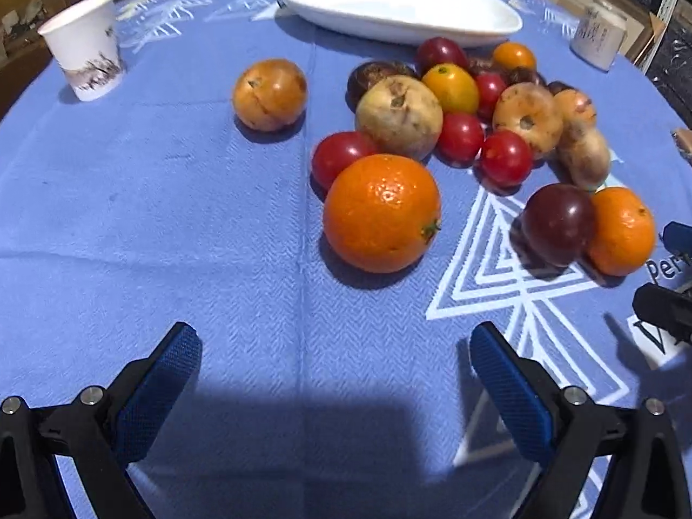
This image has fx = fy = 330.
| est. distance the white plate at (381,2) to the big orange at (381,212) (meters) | 0.33 |
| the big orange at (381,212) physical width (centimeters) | 4 |
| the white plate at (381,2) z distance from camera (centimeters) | 31 |
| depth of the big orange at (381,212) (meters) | 0.11 |
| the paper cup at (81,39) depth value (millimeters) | 173 |
